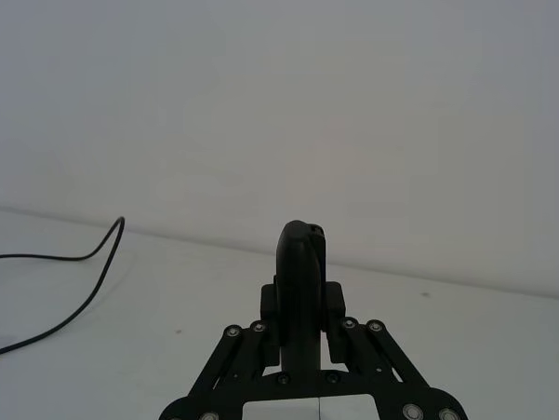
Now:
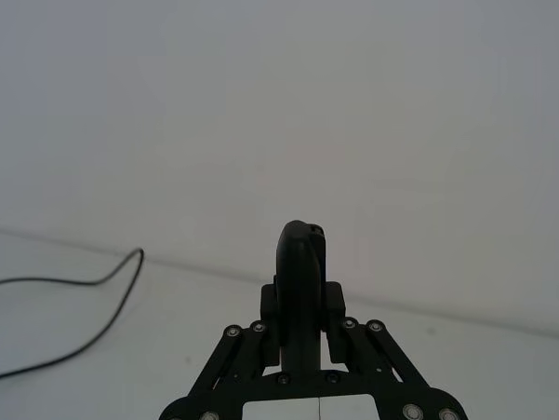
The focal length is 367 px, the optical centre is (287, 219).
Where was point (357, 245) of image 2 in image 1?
[348, 211]
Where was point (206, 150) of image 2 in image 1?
[187, 113]
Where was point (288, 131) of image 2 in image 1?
[274, 91]
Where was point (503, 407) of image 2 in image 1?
[497, 368]
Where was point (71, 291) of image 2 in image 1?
[49, 265]
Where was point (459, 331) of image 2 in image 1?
[452, 295]
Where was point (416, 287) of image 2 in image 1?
[408, 252]
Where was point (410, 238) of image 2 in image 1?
[402, 203]
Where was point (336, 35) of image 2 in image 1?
out of view
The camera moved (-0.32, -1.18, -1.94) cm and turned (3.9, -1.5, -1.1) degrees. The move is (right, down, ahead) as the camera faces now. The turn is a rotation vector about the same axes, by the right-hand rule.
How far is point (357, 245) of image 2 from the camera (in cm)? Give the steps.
Same point in image 1: (348, 211)
Lens distortion: small
With the camera's turn undone = (348, 211) rotated by (-3.9, 1.5, 1.1) degrees = (358, 237)
Parallax in y = 237 - 245 = -8 px, too small to triangulate
Depth by eye ~ 49.5 cm
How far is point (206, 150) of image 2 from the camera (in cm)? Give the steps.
Same point in image 1: (187, 113)
Lens distortion: small
With the camera's turn undone = (187, 113) rotated by (-3.9, 1.5, 1.1) degrees = (201, 138)
Parallax in y = 138 - 150 = -12 px
Pixels from centre = 138 - 219 = -81 px
Depth = (focal length * move down - pixels from centre * move ahead) / parallax = (367 * (-1.18) - (-81) * (-1.94)) / (-12) = (-433.06 - 157.14) / (-12) = -590.2 / (-12) = 49.2 cm
